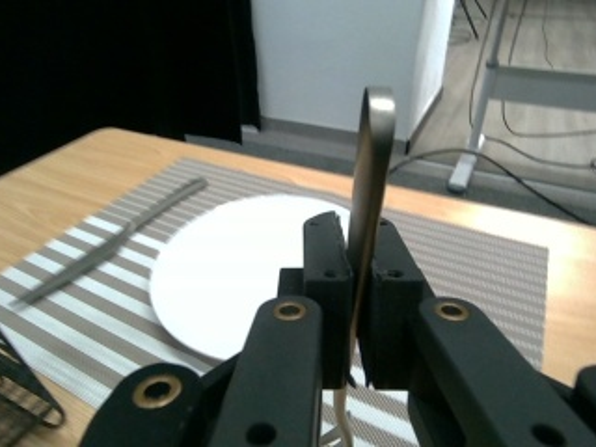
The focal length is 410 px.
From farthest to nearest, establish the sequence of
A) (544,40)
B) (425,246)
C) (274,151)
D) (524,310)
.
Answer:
(544,40), (274,151), (425,246), (524,310)

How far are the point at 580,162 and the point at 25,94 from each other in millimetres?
2144

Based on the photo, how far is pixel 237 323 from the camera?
12.38 inches

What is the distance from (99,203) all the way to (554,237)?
1.588ft

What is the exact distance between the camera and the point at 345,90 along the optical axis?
1795mm

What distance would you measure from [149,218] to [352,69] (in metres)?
1.50

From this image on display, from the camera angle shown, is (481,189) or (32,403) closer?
(32,403)

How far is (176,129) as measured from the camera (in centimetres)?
164.7

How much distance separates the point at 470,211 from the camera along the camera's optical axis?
1.385 feet

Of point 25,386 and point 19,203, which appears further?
point 19,203

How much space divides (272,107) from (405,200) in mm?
1703

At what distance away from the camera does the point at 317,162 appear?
182.9 centimetres

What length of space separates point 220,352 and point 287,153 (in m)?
1.69

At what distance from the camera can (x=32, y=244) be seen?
1.361ft

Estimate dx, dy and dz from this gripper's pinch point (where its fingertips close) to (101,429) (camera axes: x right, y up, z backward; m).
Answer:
(-0.037, -0.019, 0.062)

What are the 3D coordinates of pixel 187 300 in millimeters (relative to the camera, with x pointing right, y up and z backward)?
(-89, -63, -331)

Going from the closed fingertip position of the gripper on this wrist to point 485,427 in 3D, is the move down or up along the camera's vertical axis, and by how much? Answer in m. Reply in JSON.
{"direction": "down", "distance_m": 0.019}

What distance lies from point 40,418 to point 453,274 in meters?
0.32

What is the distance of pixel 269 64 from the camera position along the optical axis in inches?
75.06

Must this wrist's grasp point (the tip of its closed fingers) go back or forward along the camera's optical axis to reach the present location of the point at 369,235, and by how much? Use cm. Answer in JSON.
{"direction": "back", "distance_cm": 3.3}

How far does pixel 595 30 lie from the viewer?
3.48 m

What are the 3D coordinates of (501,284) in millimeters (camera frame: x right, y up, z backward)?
(173, -51, -336)

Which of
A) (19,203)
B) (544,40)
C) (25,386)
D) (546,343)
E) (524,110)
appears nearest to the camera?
(25,386)

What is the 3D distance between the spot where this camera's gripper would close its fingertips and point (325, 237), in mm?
19

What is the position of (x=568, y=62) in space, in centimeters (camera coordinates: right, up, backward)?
(194.7, 115.8, -282.3)

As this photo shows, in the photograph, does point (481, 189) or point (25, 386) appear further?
point (481, 189)

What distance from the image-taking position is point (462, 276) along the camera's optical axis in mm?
347
